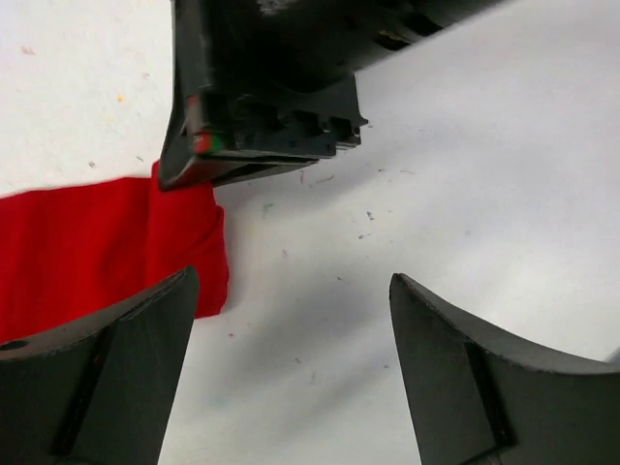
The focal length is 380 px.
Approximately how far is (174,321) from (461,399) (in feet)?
0.287

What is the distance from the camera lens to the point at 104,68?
225mm

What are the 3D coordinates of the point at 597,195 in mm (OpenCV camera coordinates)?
(235, -32, 305)

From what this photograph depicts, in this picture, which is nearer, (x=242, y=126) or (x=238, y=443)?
(x=242, y=126)

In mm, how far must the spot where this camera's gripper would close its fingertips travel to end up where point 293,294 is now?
87

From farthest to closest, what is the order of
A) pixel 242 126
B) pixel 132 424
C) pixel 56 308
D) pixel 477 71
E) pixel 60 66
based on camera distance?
pixel 477 71 → pixel 60 66 → pixel 56 308 → pixel 242 126 → pixel 132 424

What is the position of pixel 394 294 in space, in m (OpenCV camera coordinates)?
(0.033, 0.023, 0.144)

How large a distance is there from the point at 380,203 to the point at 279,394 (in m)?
0.137

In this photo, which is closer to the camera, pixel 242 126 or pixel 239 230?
pixel 242 126

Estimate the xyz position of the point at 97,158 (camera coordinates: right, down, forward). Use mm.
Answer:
(-122, -44, 217)

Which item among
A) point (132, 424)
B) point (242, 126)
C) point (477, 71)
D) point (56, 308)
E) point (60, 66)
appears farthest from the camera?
point (477, 71)

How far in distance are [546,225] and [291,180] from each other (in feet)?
0.659

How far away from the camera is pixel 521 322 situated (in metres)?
0.270

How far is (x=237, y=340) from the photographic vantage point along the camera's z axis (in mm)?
222

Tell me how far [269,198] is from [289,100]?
0.353 ft

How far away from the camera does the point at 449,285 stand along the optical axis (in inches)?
10.25

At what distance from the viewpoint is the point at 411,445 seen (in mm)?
238

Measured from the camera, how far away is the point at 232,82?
11.9cm

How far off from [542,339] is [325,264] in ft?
0.563

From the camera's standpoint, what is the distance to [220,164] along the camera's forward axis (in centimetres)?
14.4

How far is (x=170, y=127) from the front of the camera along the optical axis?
7.20 inches

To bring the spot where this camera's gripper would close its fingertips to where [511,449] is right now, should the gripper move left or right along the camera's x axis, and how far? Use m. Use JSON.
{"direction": "right", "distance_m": 0.042}

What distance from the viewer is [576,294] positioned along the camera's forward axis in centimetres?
28.6

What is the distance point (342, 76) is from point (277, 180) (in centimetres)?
11.6

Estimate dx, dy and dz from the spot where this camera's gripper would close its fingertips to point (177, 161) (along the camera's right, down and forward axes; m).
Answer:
(-0.054, -0.052, 0.025)

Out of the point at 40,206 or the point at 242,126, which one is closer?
the point at 242,126

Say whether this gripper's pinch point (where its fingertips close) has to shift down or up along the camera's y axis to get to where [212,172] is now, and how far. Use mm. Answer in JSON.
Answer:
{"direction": "up", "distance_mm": 44}
